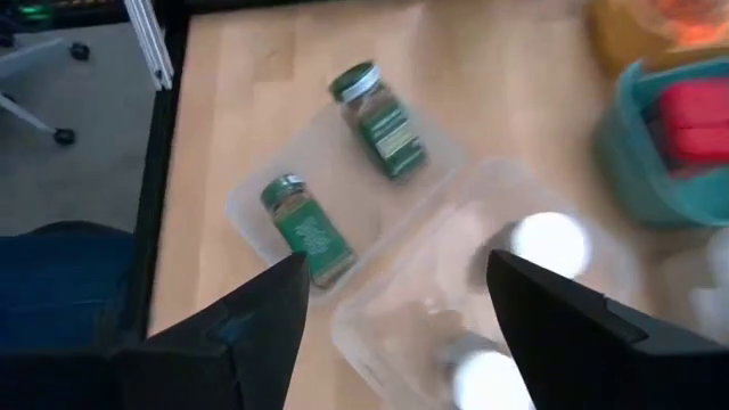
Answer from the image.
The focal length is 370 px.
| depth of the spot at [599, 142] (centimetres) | 34.8 |
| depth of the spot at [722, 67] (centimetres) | 31.8 |
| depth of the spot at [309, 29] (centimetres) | 44.0 |
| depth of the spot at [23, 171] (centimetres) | 138.2 |
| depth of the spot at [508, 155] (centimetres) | 37.2 |
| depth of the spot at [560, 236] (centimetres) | 24.0 |
